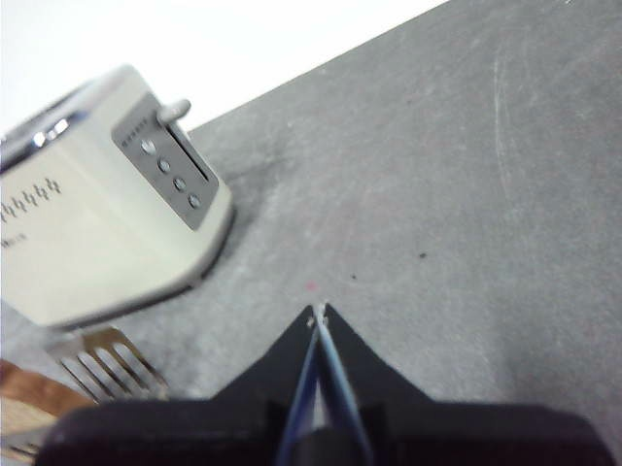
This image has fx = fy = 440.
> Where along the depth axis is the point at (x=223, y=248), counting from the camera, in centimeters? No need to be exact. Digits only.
45
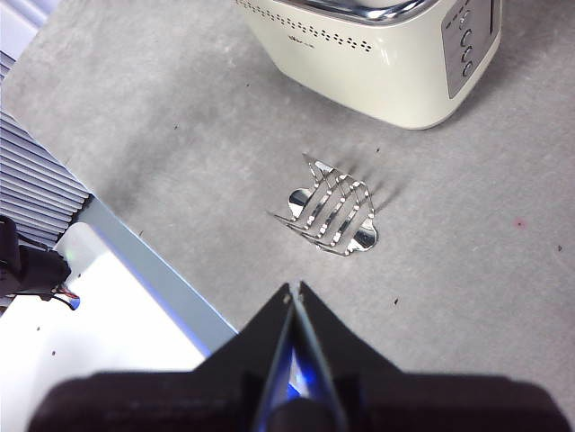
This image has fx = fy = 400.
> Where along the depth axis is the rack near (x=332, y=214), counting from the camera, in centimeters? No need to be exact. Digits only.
44
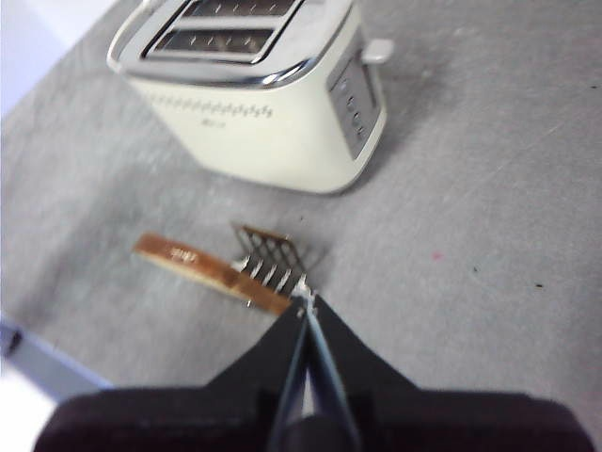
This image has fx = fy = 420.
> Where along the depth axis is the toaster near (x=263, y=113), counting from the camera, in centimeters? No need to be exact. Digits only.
38
